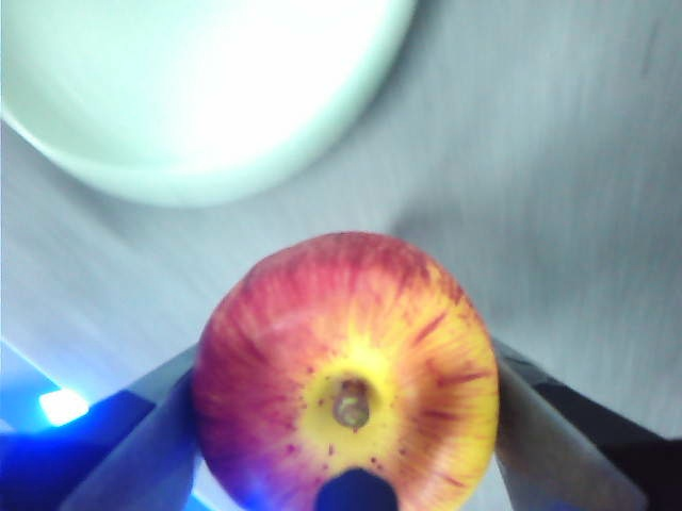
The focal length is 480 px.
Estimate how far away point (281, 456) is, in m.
0.094
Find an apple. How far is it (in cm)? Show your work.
Pixel: (346, 357)
Edge pixels: (194, 371), (497, 371)
Size in pixels = 497 − 194 = 303 px
Physical size ≈ 6.3 cm
Depth = focal length × physical size ÷ size in pixels = 480 × 6.3 ÷ 303 = 10.0 cm
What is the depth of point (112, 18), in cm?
21.2
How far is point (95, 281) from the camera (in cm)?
22.3
